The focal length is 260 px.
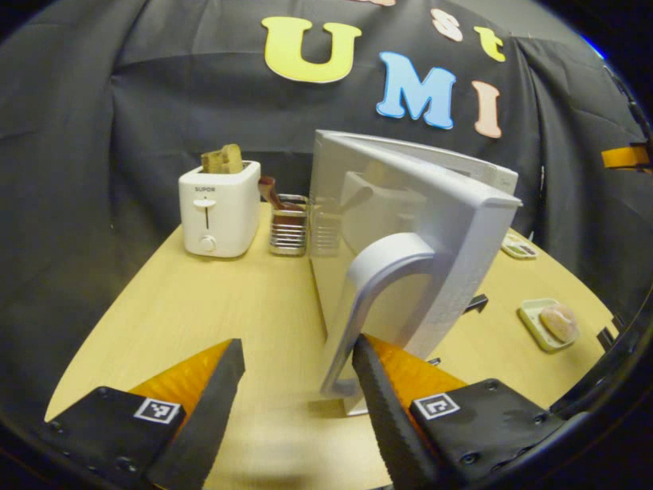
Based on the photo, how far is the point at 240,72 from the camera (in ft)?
1.94

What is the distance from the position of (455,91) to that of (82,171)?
1408mm

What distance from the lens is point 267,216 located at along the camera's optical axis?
68.1 cm

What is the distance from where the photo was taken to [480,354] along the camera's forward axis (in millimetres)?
308

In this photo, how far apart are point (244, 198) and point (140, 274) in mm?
254

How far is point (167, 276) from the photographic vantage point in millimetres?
383

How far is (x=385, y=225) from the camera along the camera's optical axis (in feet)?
0.55

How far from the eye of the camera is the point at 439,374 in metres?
0.10

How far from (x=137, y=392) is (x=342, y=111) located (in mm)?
930

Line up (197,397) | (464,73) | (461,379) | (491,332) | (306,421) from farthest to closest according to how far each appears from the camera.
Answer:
(464,73)
(491,332)
(461,379)
(306,421)
(197,397)

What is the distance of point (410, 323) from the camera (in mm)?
127

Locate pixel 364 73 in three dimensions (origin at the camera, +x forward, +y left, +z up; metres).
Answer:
(0.709, -0.161, 0.686)

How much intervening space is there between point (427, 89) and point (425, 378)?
109.8cm

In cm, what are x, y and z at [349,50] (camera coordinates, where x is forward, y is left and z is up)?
(64.2, -11.5, 76.8)

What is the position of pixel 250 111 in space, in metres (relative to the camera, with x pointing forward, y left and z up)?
(0.676, 0.229, 0.482)

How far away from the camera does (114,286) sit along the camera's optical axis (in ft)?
2.02

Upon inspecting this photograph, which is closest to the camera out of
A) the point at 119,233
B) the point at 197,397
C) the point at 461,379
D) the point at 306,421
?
the point at 197,397

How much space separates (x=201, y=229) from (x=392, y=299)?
39.3 cm

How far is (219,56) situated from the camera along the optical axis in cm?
53.4

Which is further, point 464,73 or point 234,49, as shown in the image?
point 464,73

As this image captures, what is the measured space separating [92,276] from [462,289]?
0.85 metres

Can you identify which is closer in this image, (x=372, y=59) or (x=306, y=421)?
(x=306, y=421)

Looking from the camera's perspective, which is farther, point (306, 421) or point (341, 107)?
point (341, 107)
